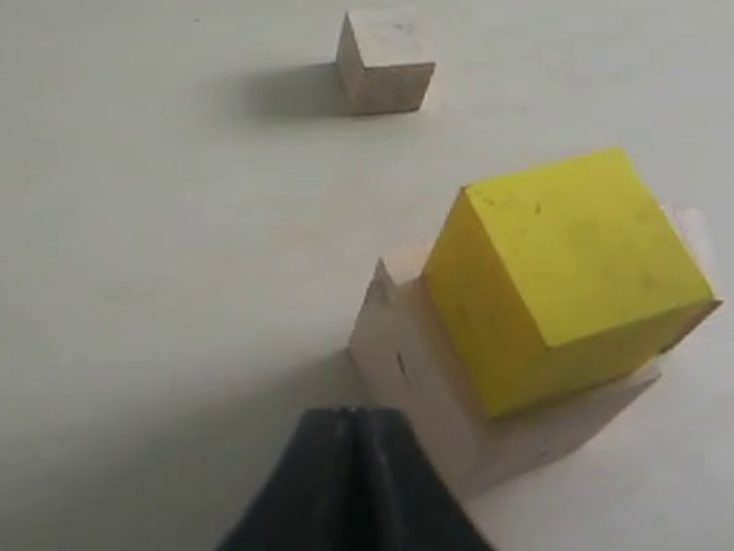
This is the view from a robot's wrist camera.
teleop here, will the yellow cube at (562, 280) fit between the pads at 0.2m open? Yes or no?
yes
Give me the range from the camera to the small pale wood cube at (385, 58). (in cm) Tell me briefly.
The distance between the lens and the small pale wood cube at (385, 58) is 44.8cm.
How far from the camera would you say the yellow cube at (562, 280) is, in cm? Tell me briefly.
The camera is separated from the yellow cube at (562, 280) by 27.3cm.
